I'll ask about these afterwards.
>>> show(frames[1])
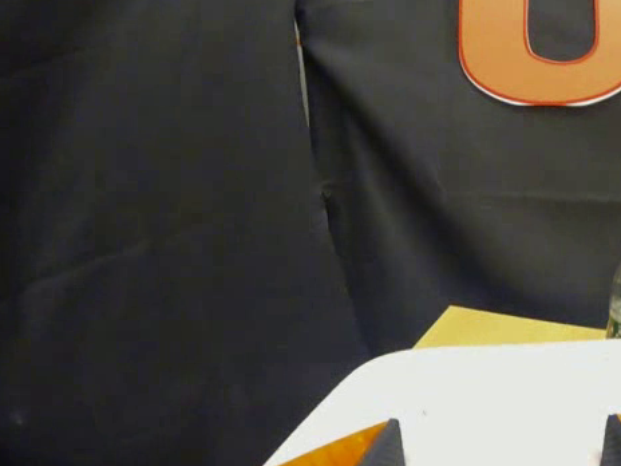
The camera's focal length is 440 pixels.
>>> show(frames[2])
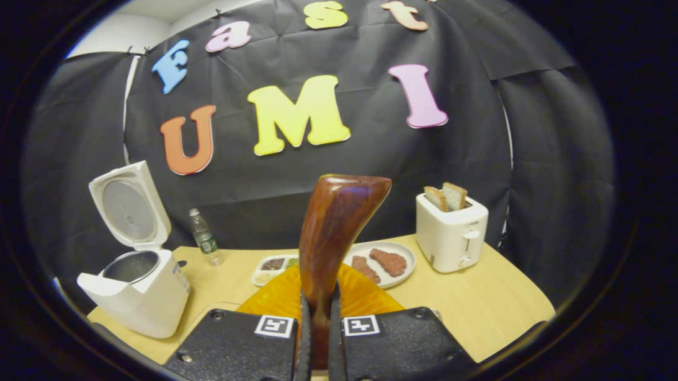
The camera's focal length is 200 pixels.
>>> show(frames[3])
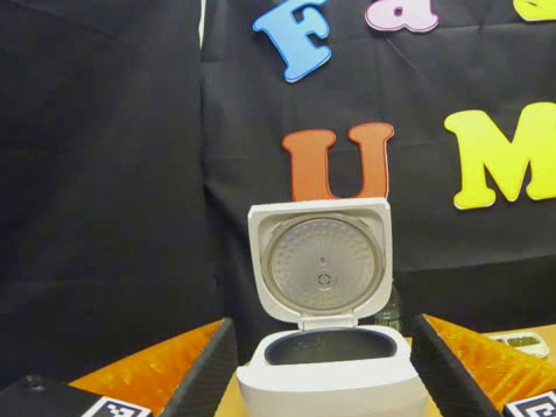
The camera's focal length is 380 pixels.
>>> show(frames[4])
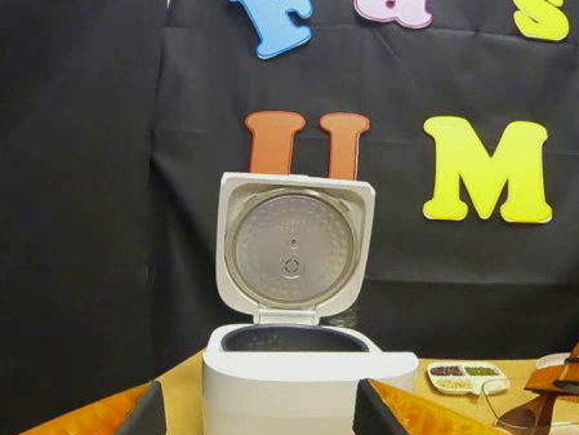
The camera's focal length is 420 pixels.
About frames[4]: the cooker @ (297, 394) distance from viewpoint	0.342 m
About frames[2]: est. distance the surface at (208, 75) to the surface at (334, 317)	0.975 m
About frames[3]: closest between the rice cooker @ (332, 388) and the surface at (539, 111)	the rice cooker @ (332, 388)
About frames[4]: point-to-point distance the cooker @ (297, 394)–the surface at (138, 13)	1.096 m
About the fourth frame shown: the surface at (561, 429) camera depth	0.426 m
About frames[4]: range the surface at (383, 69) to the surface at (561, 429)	0.987 m
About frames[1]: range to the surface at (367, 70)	0.653 m
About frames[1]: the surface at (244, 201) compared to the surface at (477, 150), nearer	the surface at (477, 150)
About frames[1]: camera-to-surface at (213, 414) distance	0.720 m
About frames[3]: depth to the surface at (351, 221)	0.562 m
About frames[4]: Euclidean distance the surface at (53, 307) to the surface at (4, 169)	0.354 m
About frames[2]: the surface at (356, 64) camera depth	0.613 m
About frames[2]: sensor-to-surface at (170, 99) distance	0.529 m
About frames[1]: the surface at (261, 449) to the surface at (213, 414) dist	0.142 m
